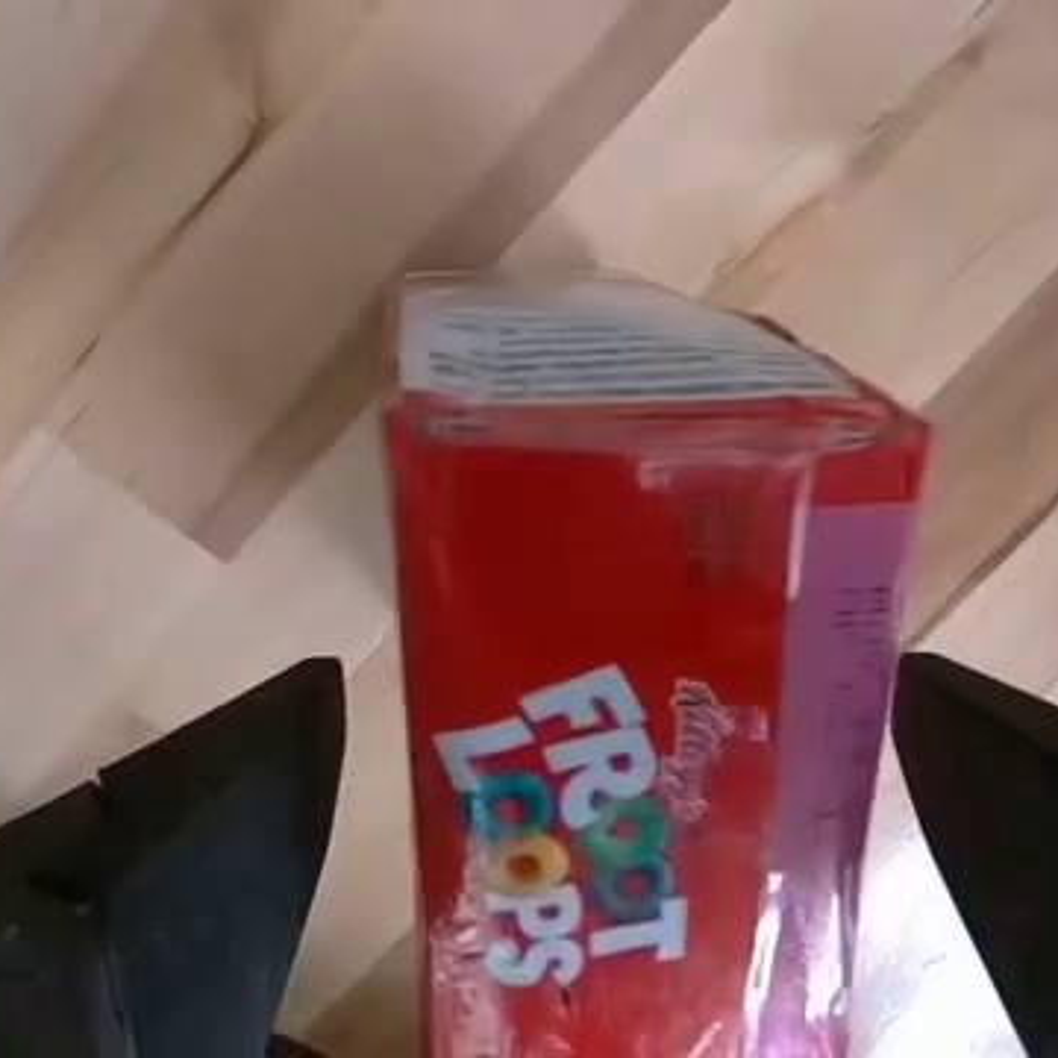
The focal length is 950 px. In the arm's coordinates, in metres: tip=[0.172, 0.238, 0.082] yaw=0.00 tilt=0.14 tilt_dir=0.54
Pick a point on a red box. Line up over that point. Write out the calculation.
Red box: at (656, 474)
Going straight down, the gripper lands at: (631, 690)
Error right in the picture ≈ -0.007 m, ignoring height (the point only appears right of the landing spot because of the viewpoint)
Error up in the picture ≈ 0.033 m
Picture right, in the arm's axes = (cos(yaw), sin(yaw)) = (cos(0.00), sin(0.00)) = (1.000, 0.000)
Picture up, in the arm's axes = (-sin(yaw), cos(yaw)) = (0.000, 1.000)
Move = error right * picture right + error up * picture up = -0.007 * (1.000, 0.000) + 0.033 * (0.000, 1.000) = (-0.007, 0.033) m
Goal = tip + move = (0.172, 0.238) + (-0.007, 0.033) = (0.165, 0.271) m
Distance to move = sqrt((-0.007)^2 + 0.033^2) = 0.034 m
Lined up already (within 0.02 m)? 0.034 >= 0.02, so no
